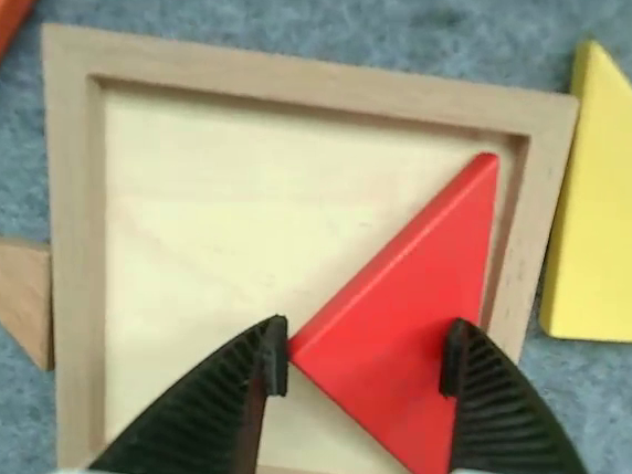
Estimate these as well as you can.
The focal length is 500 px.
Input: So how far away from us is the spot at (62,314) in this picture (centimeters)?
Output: The spot at (62,314) sits about 13 centimeters away.
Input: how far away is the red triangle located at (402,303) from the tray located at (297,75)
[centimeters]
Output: Roughly 6 centimeters in a straight line.
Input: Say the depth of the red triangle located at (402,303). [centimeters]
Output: I'd estimate 12 centimeters.
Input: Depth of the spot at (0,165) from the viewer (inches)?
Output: It's 5 inches away.
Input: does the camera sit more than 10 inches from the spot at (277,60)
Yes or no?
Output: No.
